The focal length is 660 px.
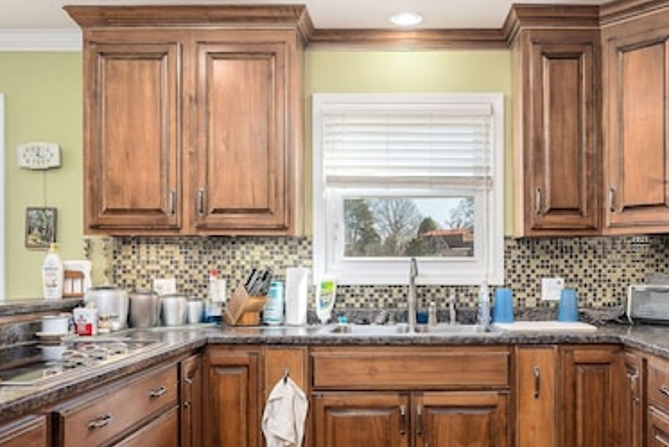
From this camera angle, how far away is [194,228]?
10.7 feet

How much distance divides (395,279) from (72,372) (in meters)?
1.93

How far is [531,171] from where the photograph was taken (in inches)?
123

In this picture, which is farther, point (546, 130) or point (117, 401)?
point (546, 130)

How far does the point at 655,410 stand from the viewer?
7.50 ft

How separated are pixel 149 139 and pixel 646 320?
2.50 meters

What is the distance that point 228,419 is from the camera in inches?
109

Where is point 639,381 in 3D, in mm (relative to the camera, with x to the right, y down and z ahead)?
(1188, 613, 2443)

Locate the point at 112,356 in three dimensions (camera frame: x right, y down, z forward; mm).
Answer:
(-696, 422, 2130)

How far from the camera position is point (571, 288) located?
10.9 ft

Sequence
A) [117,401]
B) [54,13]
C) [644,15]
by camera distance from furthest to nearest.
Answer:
[54,13] → [644,15] → [117,401]

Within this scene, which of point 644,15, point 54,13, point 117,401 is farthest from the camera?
point 54,13

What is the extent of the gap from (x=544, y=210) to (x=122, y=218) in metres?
2.01

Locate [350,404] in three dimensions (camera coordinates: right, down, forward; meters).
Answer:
(0.07, 0.76, 2.73)

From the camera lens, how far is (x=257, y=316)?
3.23 m

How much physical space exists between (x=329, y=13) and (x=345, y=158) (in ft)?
2.32

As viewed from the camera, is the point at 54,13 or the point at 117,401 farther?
the point at 54,13

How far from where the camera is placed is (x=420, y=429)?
8.85 feet

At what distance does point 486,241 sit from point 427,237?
0.31m

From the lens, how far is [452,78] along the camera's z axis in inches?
138

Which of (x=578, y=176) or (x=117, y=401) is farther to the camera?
(x=578, y=176)

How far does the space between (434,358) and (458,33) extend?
172 centimetres

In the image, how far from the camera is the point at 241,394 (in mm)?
2776
